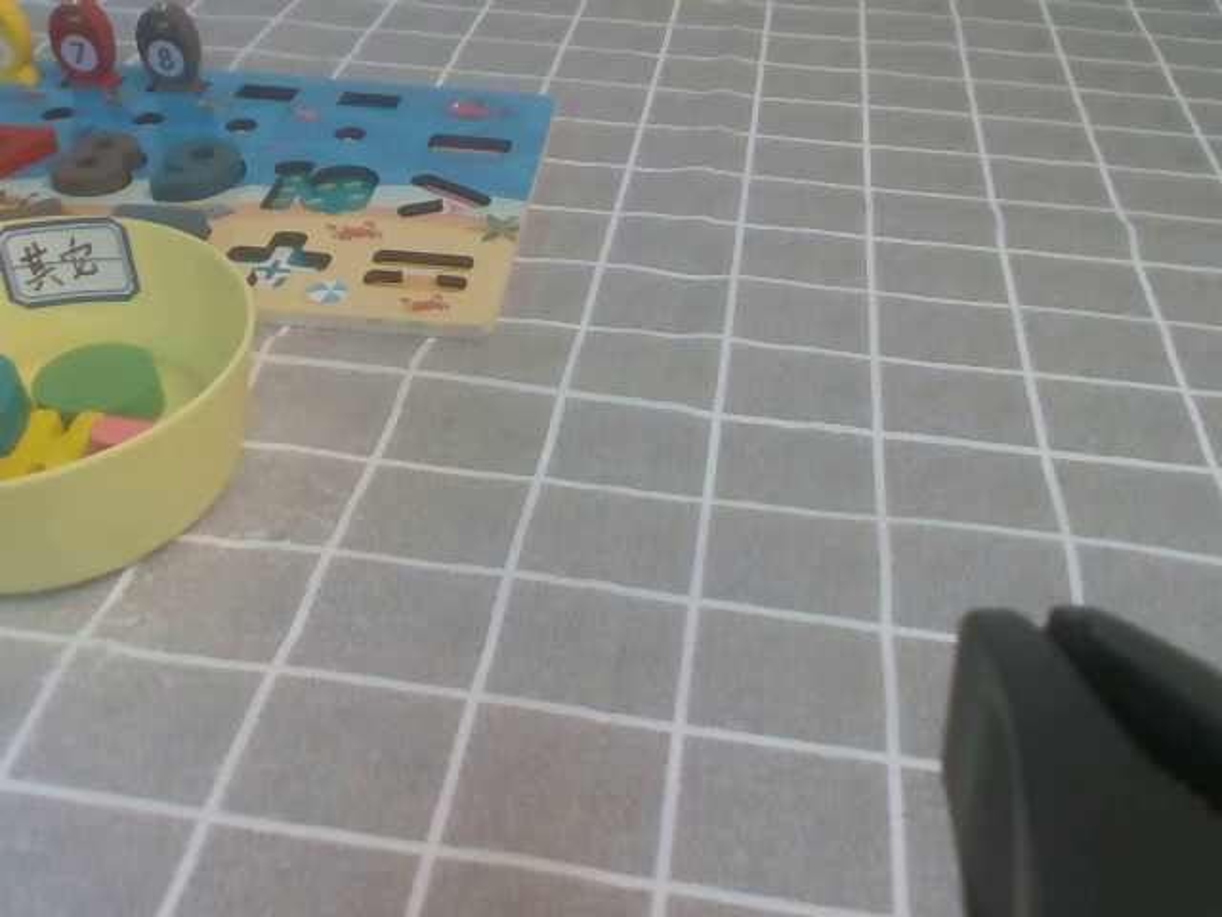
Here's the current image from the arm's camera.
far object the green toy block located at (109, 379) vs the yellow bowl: the green toy block
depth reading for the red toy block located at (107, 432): 30.6 cm
